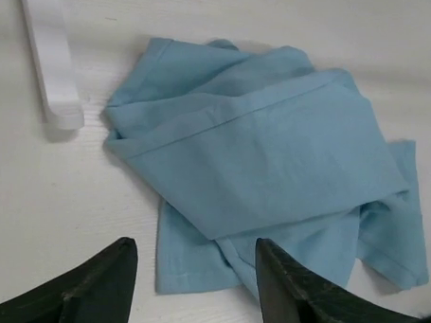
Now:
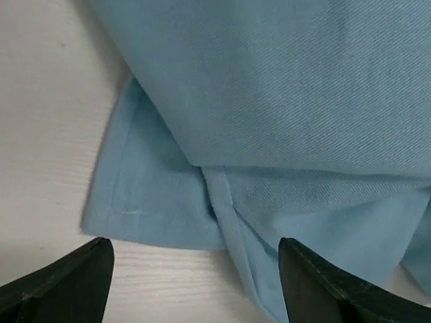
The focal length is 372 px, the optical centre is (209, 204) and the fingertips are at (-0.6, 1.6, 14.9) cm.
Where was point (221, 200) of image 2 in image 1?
[231, 255]
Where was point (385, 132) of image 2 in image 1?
[304, 196]
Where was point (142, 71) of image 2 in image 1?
[171, 199]
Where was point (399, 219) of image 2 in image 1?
[341, 237]
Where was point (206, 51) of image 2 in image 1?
[202, 181]
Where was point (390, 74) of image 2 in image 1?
[296, 168]
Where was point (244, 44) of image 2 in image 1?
[220, 174]
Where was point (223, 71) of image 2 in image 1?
[212, 189]
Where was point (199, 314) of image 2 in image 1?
out of view
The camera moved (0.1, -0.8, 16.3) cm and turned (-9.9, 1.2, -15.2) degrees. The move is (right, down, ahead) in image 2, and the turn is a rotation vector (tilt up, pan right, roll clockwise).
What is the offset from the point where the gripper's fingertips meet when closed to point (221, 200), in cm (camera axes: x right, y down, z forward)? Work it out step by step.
Match in image 1: (231, 255)
Lens distortion: small
Corrected for the turn = (231, 255) rotated by (9.9, -1.2, 15.2) degrees = (218, 194)
Disparity in y = 194 − 200 = -6 px, too small to triangulate
Estimated depth ≈ 22.8 cm
Right of the camera = (x − centre x) × depth / focal length = (221 − 209) × 22.8 / 372 = 0.7 cm
Down from the camera = (y − centre y) × depth / focal length = (200 − 204) × 22.8 / 372 = -0.2 cm
From the fingertips = (right, down, depth) − fingertips = (0.7, -0.2, 22.8) − (-0.6, 1.6, 14.9) = (1.3, -1.8, 7.9) cm
Is that point where the fingertips would close? no
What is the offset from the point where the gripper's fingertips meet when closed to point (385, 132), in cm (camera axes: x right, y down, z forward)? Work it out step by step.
Match in image 1: (304, 196)
Lens distortion: small
Corrected for the turn = (304, 196) rotated by (9.9, -1.2, 15.2) degrees = (304, 156)
Disparity in x = 304 − 385 = -81 px
Pixels from centre = 304 − 209 = 95 px
Depth = (focal length × move right − pixels from centre × move ahead) / disparity = (372 × 0.1 − 95 × 16.3) / (-81) = (37.2 − 1548.5) / (-81) = -1511.3 / (-81) = 18.7 cm
Right of the camera = (x − centre x) × depth / focal length = (385 − 209) × 18.7 / 372 = 8.8 cm
Down from the camera = (y − centre y) × depth / focal length = (132 − 204) × 18.7 / 372 = -3.6 cm
From the fingertips = (right, down, depth) − fingertips = (8.8, -3.6, 18.7) − (-0.6, 1.6, 14.9) = (9.4, -5.2, 3.8) cm
Is that point where the fingertips would close? no
